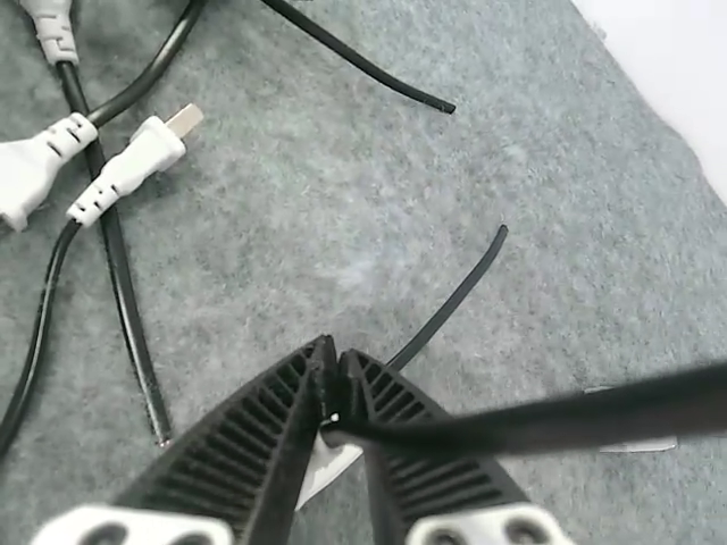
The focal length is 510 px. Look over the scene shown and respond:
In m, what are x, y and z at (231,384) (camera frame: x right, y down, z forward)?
(-0.048, 0.038, 0.173)

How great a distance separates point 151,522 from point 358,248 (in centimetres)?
14.8

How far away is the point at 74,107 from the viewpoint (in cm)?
16.4

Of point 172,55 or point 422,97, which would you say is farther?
point 422,97

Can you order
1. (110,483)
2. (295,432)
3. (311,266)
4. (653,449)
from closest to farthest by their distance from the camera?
(295,432) → (110,483) → (311,266) → (653,449)

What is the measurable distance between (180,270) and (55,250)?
0.036m

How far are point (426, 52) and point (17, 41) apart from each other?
0.566 ft

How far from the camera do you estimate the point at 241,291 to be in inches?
7.19

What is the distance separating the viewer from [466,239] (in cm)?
24.3

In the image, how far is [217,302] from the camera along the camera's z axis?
0.178 meters

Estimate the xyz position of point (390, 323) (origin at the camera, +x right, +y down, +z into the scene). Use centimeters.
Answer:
(0.7, 2.1, 21.1)

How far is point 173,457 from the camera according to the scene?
88mm

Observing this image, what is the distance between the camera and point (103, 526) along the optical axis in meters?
0.071

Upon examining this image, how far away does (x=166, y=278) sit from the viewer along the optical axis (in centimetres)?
17.1

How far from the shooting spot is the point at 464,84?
26.5cm

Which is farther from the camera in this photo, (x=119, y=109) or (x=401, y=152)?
(x=401, y=152)

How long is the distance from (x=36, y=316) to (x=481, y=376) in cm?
16.9

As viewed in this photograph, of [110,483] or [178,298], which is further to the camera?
[178,298]

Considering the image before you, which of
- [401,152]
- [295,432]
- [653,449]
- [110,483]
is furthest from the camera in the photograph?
[653,449]

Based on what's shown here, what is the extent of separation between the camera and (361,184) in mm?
219

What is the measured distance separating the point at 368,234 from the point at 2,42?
0.140m

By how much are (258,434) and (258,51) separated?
0.166m

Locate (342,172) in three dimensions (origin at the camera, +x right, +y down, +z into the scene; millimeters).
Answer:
(-13, -42, 215)
